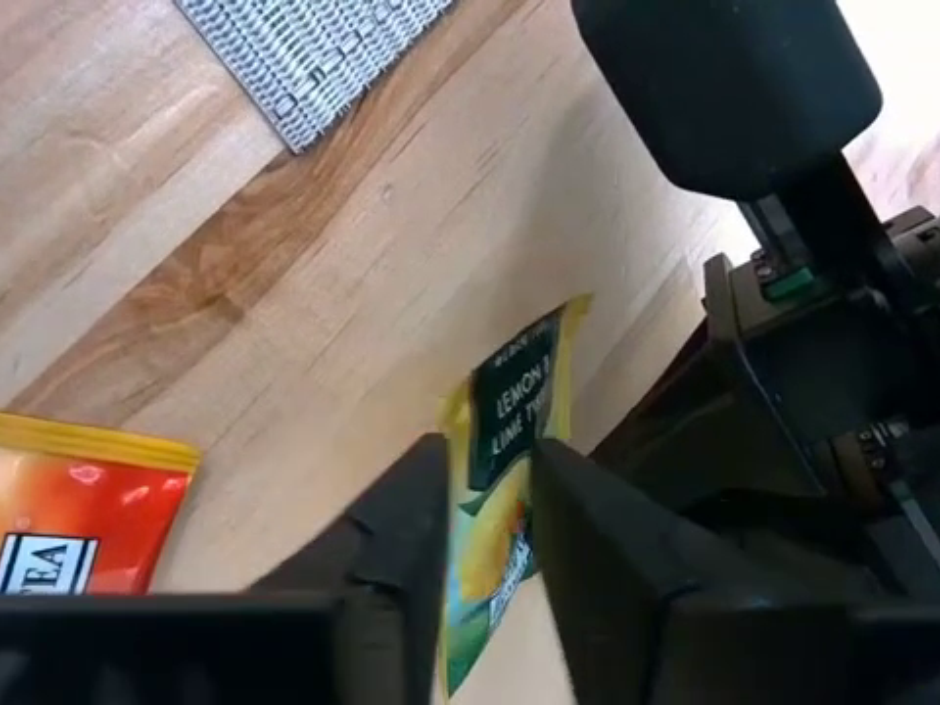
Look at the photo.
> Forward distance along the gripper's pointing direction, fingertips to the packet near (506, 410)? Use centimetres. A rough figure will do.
2 cm
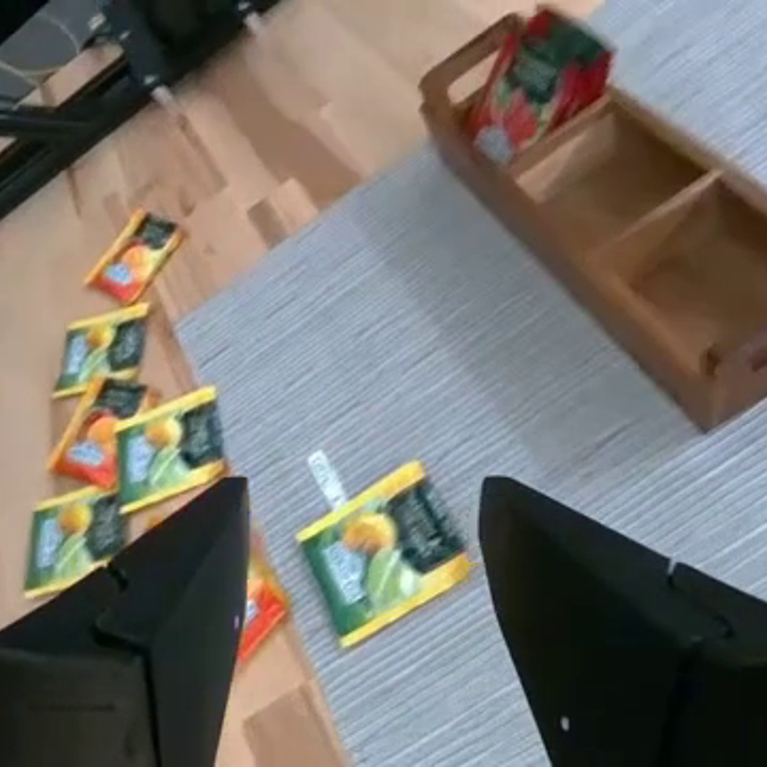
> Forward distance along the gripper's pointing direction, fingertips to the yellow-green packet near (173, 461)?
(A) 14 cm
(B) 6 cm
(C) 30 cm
C
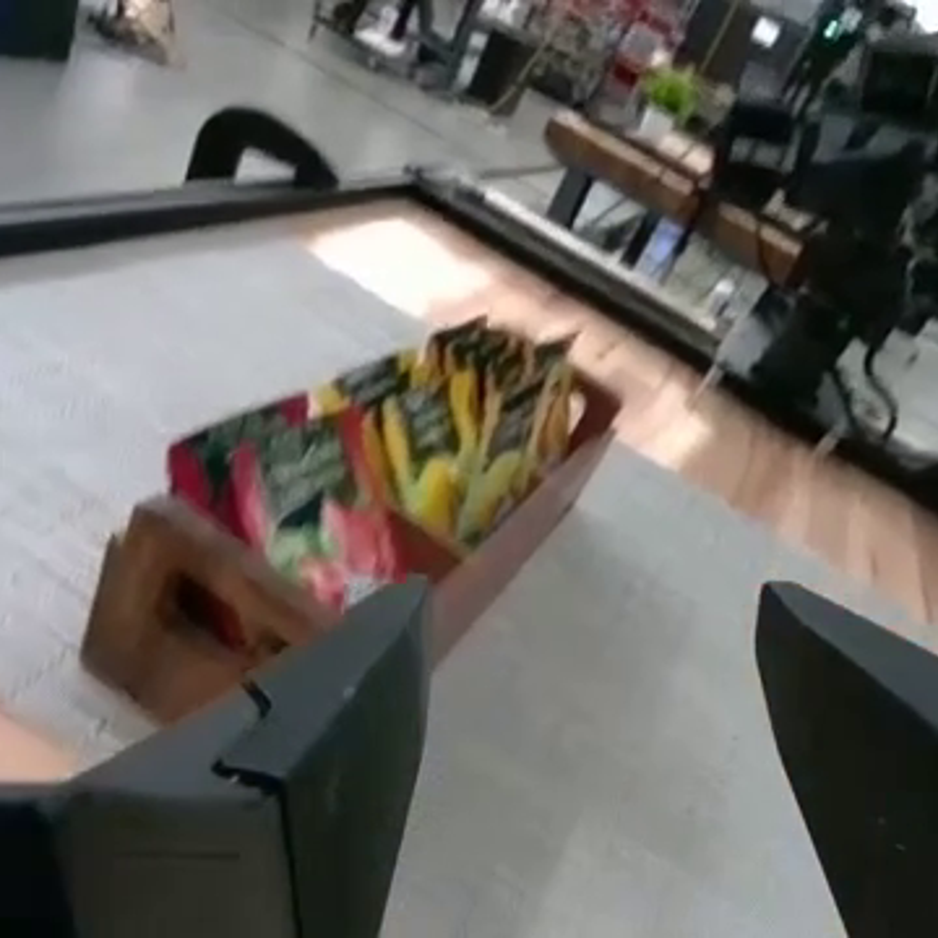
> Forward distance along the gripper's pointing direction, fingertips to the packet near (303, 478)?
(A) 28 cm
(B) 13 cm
B
